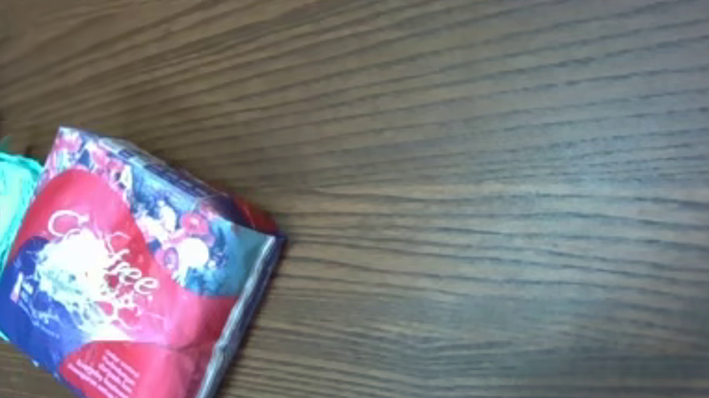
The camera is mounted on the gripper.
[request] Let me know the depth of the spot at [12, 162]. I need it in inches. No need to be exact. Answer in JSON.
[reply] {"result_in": 14}
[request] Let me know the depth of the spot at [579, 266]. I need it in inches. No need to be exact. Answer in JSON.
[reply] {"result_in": 11}
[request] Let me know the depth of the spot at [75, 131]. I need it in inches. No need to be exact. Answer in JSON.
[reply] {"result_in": 12}
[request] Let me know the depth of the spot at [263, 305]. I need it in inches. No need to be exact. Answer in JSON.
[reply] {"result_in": 13}
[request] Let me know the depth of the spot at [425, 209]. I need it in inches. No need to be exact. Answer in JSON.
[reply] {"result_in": 12}
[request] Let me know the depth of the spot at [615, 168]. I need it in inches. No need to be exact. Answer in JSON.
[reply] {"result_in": 11}
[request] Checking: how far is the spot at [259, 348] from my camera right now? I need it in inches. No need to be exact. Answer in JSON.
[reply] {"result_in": 12}
